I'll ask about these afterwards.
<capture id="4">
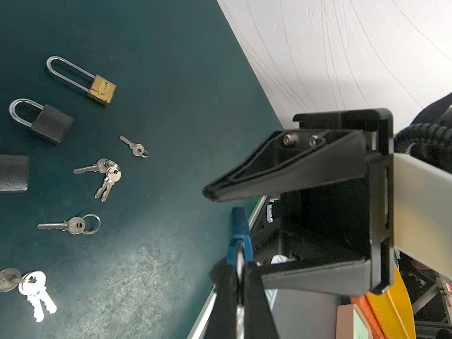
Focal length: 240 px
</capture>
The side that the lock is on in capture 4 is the left.
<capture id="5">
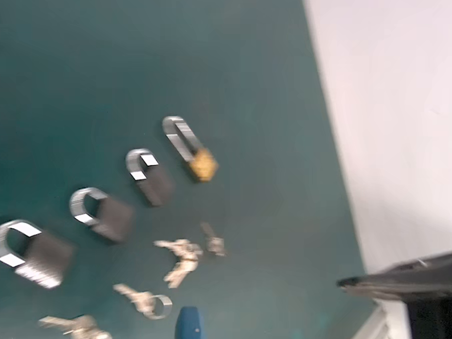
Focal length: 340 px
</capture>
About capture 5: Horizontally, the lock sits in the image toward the left.
